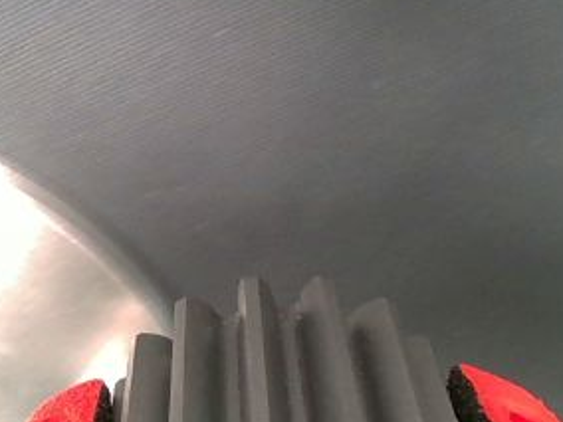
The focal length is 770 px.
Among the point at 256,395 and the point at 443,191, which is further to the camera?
the point at 443,191

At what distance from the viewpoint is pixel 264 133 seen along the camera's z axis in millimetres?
125

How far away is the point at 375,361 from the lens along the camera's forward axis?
0.277 ft

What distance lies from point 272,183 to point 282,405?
5.8 centimetres

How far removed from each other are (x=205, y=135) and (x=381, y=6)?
0.034 m

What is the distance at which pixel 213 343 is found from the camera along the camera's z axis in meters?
0.085

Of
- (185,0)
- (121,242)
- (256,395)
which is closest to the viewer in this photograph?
(256,395)

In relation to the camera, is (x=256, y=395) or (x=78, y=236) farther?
(x=78, y=236)

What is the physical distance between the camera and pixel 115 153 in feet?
0.411

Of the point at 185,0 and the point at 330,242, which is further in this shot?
the point at 330,242

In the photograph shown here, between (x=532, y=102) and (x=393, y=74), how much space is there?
2.3cm

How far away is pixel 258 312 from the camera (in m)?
0.083

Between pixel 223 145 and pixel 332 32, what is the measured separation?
25 mm

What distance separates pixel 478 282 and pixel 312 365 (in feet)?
0.221

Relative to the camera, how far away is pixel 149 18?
11.5cm

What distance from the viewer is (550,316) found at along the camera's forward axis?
0.475ft

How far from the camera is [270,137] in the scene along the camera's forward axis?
12.5 cm

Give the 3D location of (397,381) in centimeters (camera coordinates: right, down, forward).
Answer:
(1.2, 1.8, 8.2)

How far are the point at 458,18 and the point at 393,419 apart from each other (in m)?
0.064

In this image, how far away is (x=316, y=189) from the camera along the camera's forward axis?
5.13 inches

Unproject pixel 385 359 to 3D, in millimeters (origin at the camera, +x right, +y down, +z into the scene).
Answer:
(11, 16, 84)

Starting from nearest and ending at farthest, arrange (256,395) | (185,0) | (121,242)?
(256,395)
(185,0)
(121,242)

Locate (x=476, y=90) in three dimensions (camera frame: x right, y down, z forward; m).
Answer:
(0.030, -0.019, 0.122)
